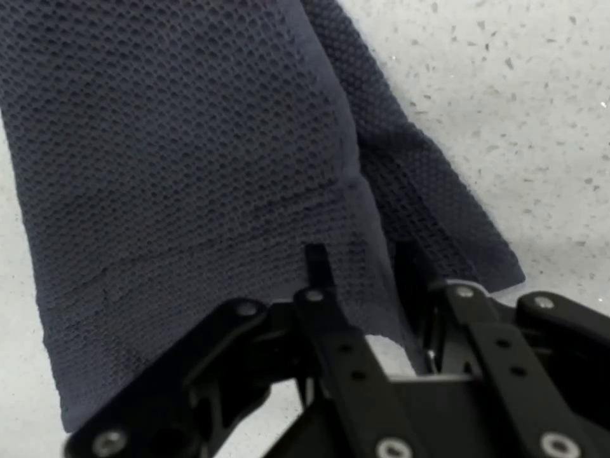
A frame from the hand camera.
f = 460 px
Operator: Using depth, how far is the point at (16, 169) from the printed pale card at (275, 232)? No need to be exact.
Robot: I can't find the printed pale card in this picture.
